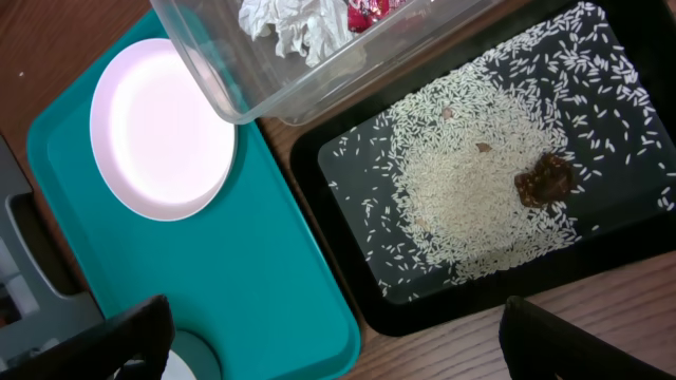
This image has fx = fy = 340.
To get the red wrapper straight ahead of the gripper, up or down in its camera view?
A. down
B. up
B
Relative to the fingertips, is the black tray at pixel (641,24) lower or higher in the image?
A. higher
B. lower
A
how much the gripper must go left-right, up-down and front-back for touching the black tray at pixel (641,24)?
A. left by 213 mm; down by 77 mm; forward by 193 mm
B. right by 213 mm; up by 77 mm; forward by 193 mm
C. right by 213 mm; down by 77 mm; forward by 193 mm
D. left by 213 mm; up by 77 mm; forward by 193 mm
B
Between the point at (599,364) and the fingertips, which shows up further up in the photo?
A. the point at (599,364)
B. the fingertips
B
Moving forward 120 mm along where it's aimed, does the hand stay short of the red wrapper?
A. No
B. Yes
B
